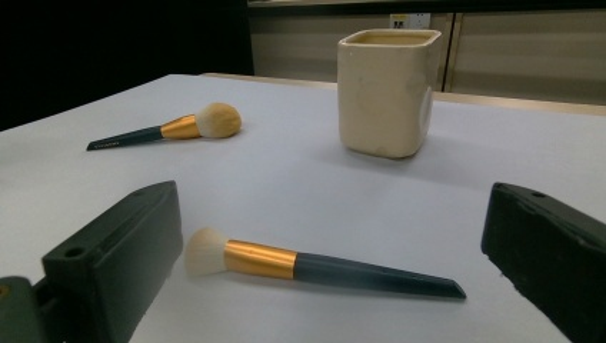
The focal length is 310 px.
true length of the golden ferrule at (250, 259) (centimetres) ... 4.5
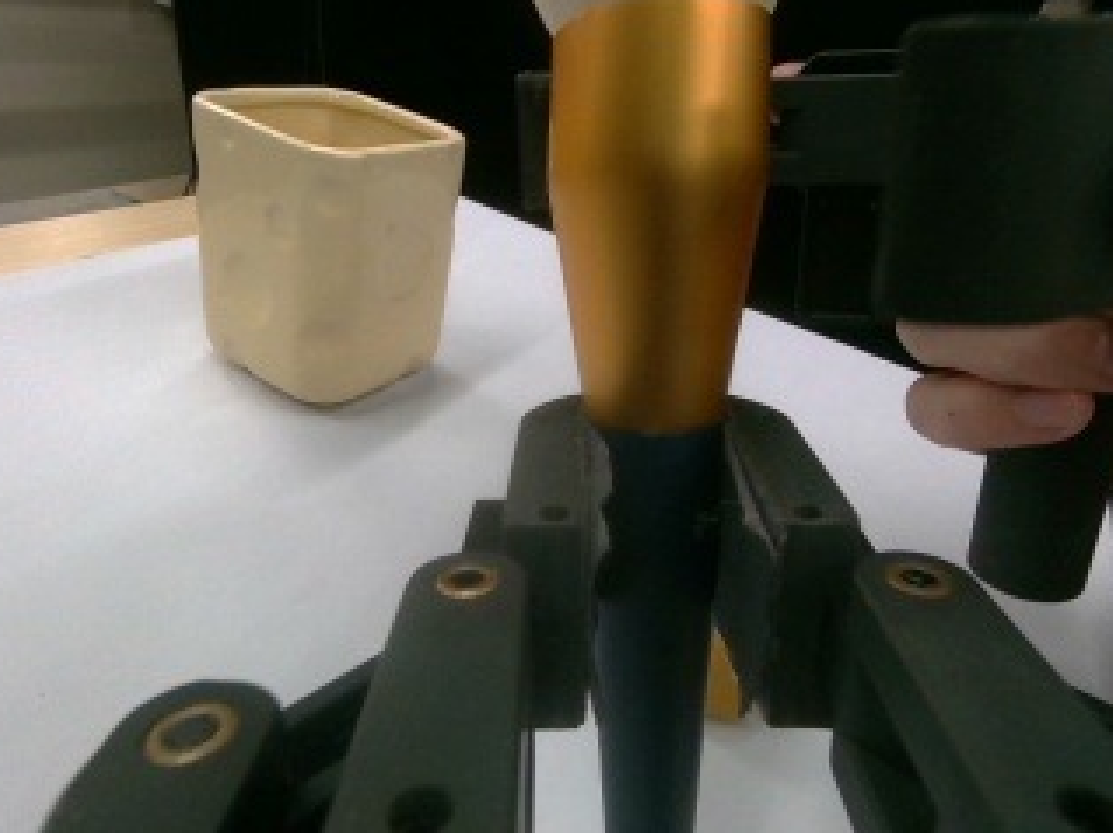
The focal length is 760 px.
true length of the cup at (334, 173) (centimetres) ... 13.5
